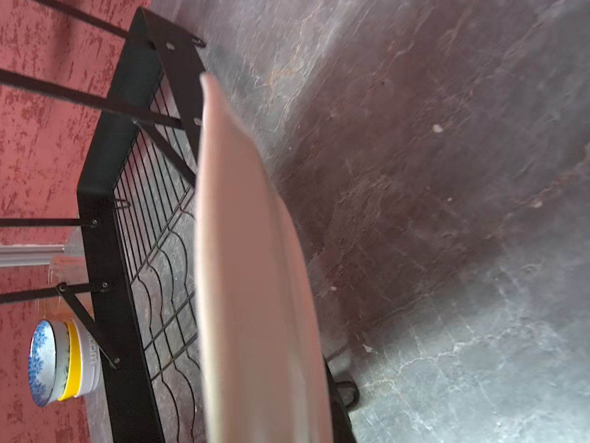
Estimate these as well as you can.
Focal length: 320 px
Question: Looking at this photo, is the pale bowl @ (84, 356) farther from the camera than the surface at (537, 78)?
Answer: Yes.

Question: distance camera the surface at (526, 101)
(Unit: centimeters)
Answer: About 16.0 cm from the camera.

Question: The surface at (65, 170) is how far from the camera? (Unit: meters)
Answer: 0.679 m or so.

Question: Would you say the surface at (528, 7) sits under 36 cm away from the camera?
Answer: Yes.

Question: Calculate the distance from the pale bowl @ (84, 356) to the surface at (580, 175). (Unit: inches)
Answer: Best guess: 23.3 in.

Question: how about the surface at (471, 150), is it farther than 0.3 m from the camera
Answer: No.

